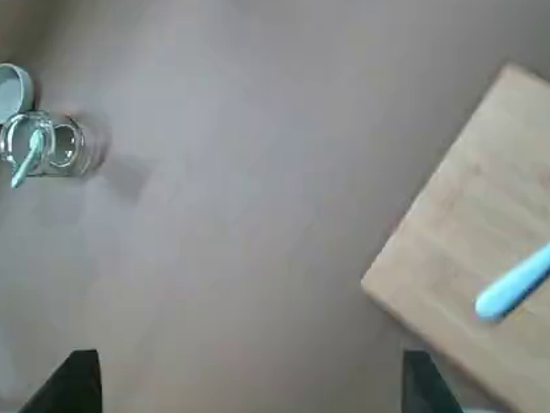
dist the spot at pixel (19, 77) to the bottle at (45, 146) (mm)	169
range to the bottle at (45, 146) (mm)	613
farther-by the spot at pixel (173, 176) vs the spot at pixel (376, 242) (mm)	106
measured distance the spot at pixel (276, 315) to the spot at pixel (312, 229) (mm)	101
